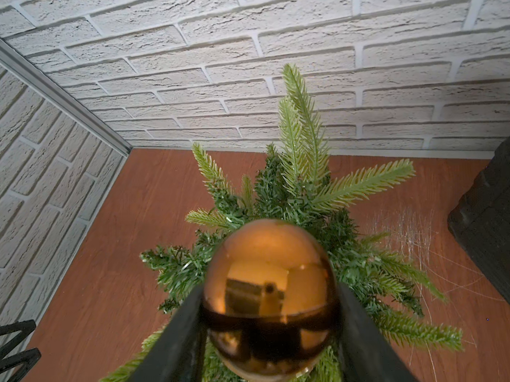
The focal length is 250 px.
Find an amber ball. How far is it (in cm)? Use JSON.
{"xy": [270, 292], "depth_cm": 7.3}
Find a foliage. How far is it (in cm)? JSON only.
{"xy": [316, 196], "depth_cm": 19.0}
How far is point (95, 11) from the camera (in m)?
0.441
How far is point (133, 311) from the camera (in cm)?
55.8
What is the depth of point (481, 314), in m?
0.379
